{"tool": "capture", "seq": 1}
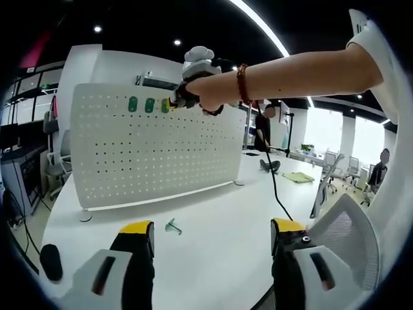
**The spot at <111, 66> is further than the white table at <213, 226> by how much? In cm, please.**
129.3

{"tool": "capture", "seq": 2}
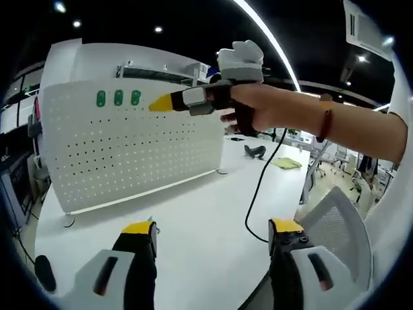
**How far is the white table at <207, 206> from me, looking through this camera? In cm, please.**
40.8

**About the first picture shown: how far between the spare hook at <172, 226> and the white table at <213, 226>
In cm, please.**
11.3

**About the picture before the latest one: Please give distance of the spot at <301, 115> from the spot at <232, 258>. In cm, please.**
615.4

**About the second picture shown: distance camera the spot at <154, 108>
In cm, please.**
19.6

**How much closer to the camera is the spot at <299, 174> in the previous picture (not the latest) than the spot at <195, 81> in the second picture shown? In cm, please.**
149.8

